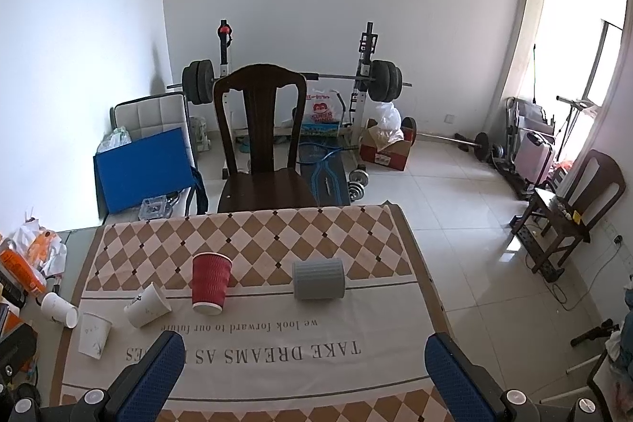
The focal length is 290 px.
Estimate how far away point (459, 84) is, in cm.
217.4
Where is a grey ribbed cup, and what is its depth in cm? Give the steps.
Location: (315, 278)
Edge pixels: (293, 281), (344, 277)
Size in the image = √((344 − 293)² + (281 − 277)²) = 51 px
True size ≈ 10.2 cm
Distance from the camera = focal length × true size ÷ size in the image = 290 × 10.2 ÷ 51 = 58.0 cm
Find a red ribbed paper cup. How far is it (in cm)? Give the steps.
Location: (212, 267)
Edge pixels: (210, 315), (213, 252)
Size in the image = √((213 − 210)² + (315 − 252)²) = 63 px
True size ≈ 12.9 cm
Distance from the camera = focal length × true size ÷ size in the image = 290 × 12.9 ÷ 63 = 59.4 cm
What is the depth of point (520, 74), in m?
1.93
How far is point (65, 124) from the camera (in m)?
0.78
